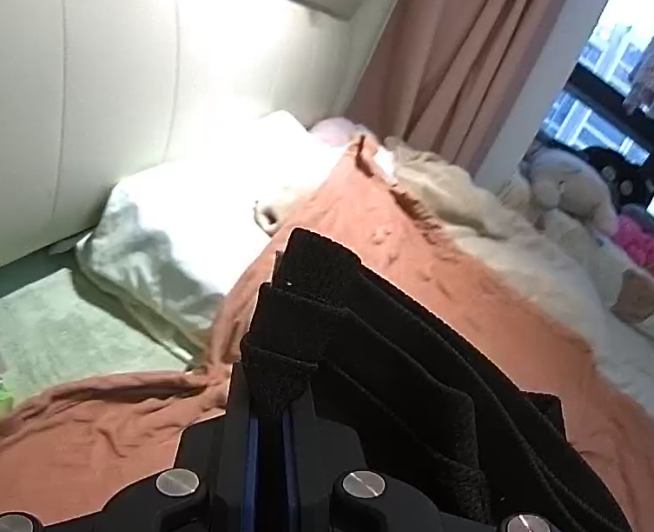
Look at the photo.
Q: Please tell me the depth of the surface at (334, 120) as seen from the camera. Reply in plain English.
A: Somewhere near 1.56 m.
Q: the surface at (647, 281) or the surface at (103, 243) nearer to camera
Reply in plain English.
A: The surface at (103, 243) is closest.
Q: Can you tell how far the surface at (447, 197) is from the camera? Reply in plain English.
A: I'd estimate 1.22 m.
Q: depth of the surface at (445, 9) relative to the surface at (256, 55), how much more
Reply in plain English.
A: Roughly 0.64 m.
